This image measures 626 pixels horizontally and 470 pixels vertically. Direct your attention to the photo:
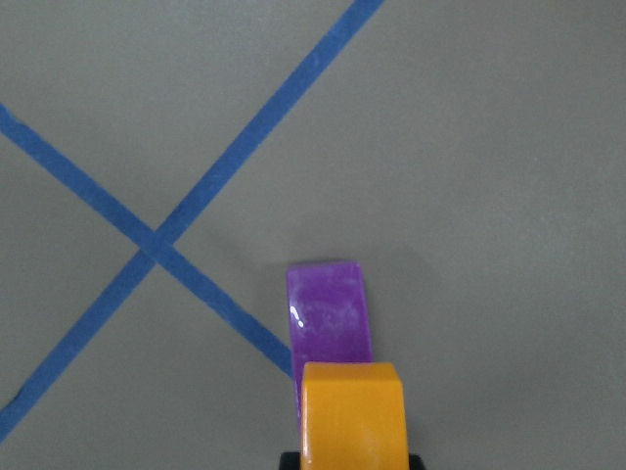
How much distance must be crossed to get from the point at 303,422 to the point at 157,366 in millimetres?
95

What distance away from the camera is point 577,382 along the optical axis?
0.206 meters

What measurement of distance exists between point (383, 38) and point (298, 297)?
119mm

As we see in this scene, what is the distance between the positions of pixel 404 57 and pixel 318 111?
4.5 centimetres

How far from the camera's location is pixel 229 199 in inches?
7.96

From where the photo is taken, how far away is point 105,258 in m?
0.203

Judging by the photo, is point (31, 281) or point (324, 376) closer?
point (324, 376)

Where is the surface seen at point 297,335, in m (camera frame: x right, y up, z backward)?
(-0.007, -0.041, -0.180)

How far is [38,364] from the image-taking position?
0.204 meters

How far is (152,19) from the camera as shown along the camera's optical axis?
0.653 feet

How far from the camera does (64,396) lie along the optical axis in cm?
20.5

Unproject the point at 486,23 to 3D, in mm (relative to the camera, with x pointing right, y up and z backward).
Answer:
(76, 93, -200)

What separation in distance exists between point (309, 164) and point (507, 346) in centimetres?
12.1

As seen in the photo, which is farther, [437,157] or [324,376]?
[437,157]

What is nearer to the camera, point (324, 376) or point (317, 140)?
point (324, 376)

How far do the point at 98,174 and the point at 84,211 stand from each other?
1.7 centimetres

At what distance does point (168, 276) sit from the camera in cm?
20.3

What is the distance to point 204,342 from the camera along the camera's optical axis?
204mm

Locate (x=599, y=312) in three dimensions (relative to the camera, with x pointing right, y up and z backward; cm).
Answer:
(12.9, -3.6, -20.5)

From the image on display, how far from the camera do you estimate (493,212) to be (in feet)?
0.666

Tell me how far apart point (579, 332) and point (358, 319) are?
0.348 ft
